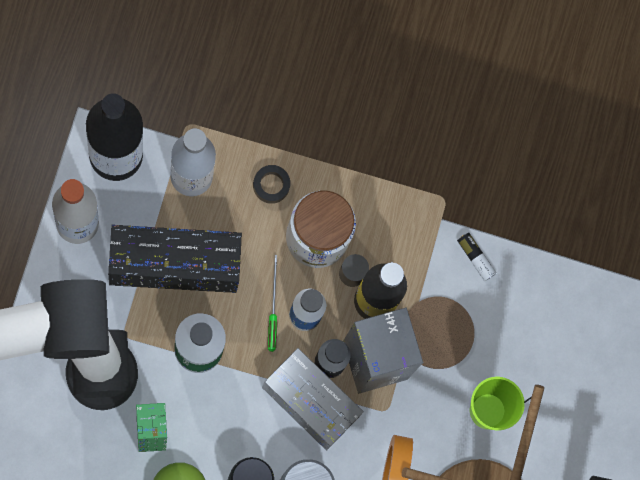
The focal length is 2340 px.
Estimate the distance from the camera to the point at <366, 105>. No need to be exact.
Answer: 13 ft
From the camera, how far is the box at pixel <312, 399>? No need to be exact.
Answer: 10 ft
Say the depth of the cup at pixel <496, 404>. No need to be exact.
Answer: 10 ft
